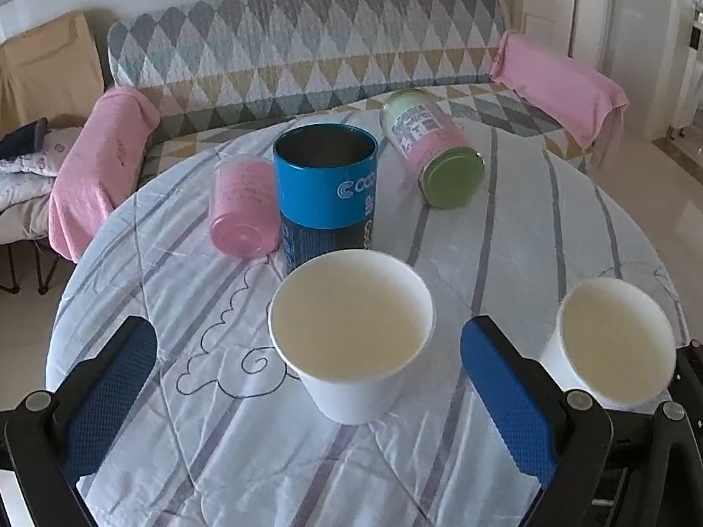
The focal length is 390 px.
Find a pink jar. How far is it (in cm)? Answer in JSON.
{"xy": [245, 208], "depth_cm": 28.0}
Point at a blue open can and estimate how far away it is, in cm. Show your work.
Pixel: (326, 193)
Edge pixels: (278, 200), (375, 190)
Apparent size = sqrt((375 - 278)**2 + (200 - 190)**2) = 98 px
Real size ~ 5.9 cm
Depth = focal length * real size / apparent size = 390 * 5.9 / 98 = 23.5 cm
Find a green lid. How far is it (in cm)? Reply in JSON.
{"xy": [436, 161], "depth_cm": 30.0}
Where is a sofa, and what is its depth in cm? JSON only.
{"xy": [302, 49], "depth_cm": 122.8}
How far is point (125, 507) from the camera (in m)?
0.153
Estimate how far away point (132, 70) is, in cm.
112.5
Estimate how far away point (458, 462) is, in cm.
16.6
